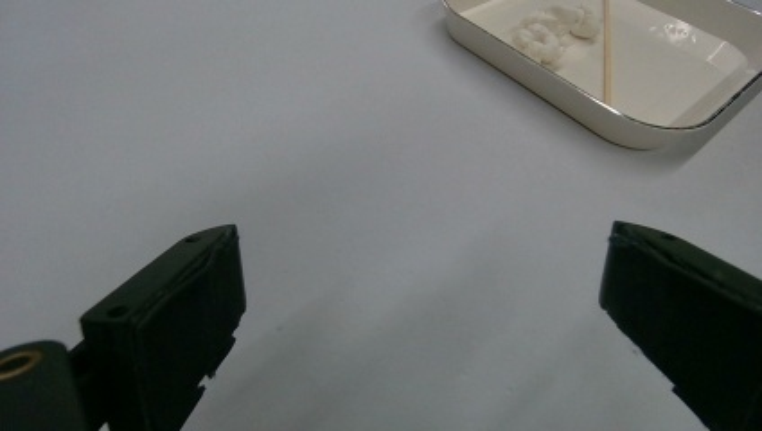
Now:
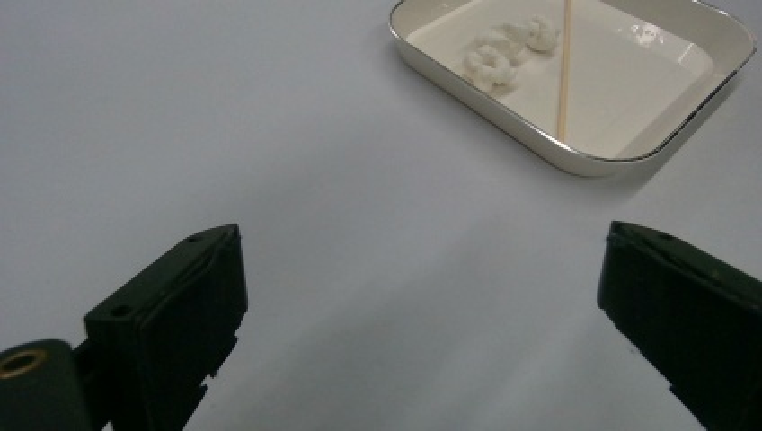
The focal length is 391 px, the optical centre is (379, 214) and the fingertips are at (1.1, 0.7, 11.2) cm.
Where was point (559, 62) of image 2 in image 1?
[601, 48]
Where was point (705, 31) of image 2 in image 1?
[738, 30]
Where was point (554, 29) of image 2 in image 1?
[598, 17]
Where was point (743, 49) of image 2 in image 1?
out of view
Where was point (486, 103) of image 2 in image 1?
[538, 72]
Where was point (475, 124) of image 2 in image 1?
[524, 96]
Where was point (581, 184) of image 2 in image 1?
[627, 156]
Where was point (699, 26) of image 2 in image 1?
[733, 24]
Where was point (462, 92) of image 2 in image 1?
[514, 64]
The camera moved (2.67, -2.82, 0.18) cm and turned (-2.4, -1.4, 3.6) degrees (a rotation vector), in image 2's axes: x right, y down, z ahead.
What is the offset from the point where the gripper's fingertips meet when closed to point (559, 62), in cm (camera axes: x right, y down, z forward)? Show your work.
In image 1: (601, 48)
Lens distortion: small
With the camera's turn undone = (601, 48) rotated by (2.4, 1.4, -3.6) degrees = (607, 11)
Shift in y = 11 - 62 = -51 px
Pixels from centre = 11 - 214 = -203 px
Depth = (focal length · move down - pixels from centre · move ahead) / shift = (391 · (-2.82) - (-203) · 0.18) / (-51) = (-1102.62 - (-36.54)) / (-51) = -1066.08 / (-51) = 20.9 cm
Right of the camera ≈ 9.7 cm
Down from the camera ≈ -8.2 cm
Offset = (right, down, depth) - fingertips = (9.7, -8.2, 20.9) - (1.1, 0.7, 11.2) = (8.6, -8.9, 9.7) cm
Between the fingers? no
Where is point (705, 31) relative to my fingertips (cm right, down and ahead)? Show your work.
In image 1: (738, 30)
Lens distortion: small
With the camera's turn undone = (738, 30) rotated by (2.4, 1.4, -3.6) degrees = (751, -19)
Shift in y = -19 - 31 = -50 px
Pixels from centre = -19 - 214 = -233 px
Depth = (focal length · move down - pixels from centre · move ahead) / shift = (391 · (-2.82) - (-233) · 0.18) / (-50) = (-1102.62 - (-41.94)) / (-50) = -1060.68 / (-50) = 21.2 cm
Right of the camera ≈ 17.9 cm
Down from the camera ≈ -10.1 cm
Offset = (right, down, depth) - fingertips = (17.9, -10.1, 21.2) - (1.1, 0.7, 11.2) = (16.8, -10.8, 10.0) cm
Between the fingers? no
